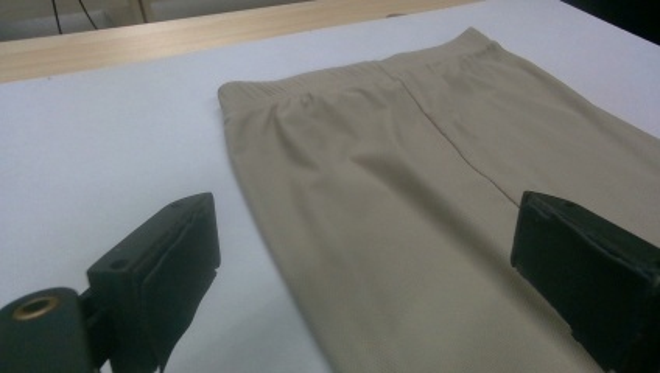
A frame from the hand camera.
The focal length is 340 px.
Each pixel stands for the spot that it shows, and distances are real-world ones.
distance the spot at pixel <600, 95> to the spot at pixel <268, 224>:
332 mm.
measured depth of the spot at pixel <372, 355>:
137 mm.
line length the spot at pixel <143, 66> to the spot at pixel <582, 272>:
277 mm.
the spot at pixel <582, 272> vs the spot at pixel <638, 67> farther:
The spot at pixel <638, 67>.
